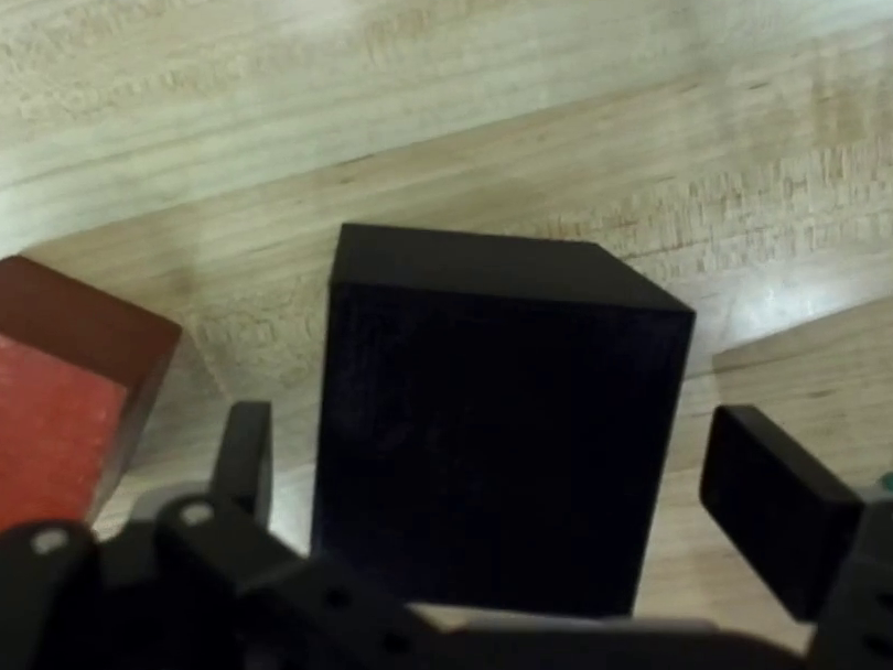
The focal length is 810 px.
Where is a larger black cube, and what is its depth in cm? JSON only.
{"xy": [510, 343], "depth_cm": 14.7}
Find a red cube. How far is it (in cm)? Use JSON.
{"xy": [35, 357], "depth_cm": 17.5}
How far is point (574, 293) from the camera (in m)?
0.150
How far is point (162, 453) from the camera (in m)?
0.235
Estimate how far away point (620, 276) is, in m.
0.173
